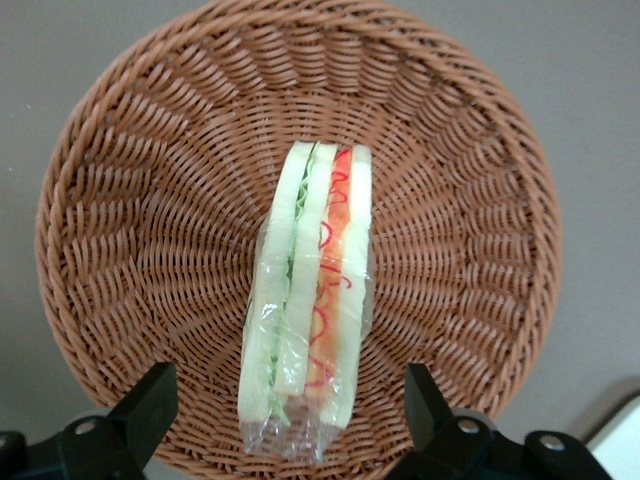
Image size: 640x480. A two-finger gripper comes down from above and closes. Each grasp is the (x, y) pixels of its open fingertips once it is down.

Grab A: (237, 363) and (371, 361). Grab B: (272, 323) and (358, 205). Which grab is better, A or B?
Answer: A

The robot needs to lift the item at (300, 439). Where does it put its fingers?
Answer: [[235, 273], [397, 289]]

